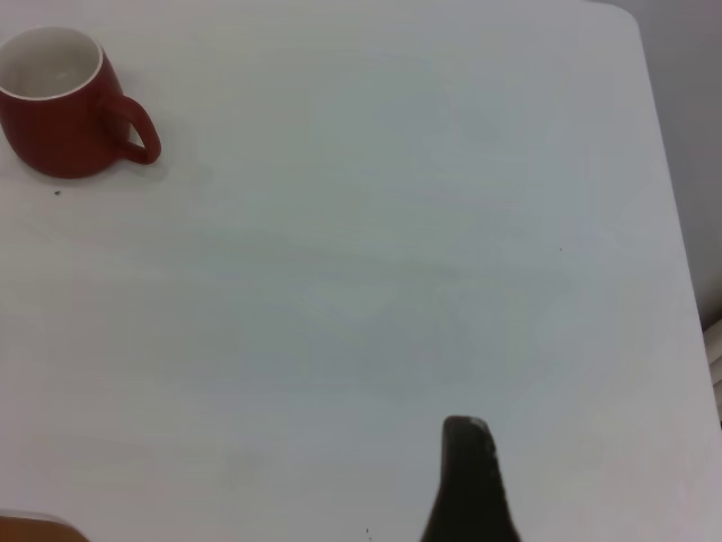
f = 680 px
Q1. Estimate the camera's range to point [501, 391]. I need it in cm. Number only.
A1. 48.2

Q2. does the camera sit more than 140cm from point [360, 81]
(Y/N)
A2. N

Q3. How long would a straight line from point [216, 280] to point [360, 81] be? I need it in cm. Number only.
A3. 23.7

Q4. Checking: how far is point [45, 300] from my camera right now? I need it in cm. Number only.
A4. 49.0

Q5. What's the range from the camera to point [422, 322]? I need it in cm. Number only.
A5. 50.5

